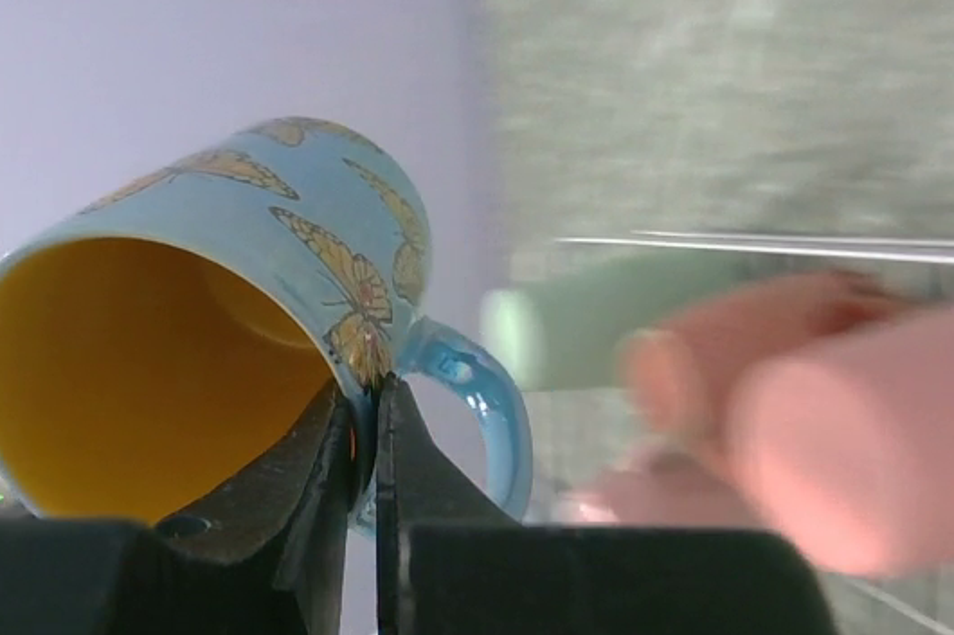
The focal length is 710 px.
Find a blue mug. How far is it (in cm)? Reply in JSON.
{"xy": [148, 346], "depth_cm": 19.1}
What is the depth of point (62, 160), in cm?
78.4
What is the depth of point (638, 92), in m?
0.54
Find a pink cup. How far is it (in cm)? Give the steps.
Location: (839, 430)
Edges: (840, 337), (840, 571)
Apparent size = 571 − 337 = 234 px
Actual size ≈ 6.2 cm
Depth = focal length × actual size ÷ apparent size = 710 × 6.2 ÷ 234 = 18.8 cm
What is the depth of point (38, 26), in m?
0.77
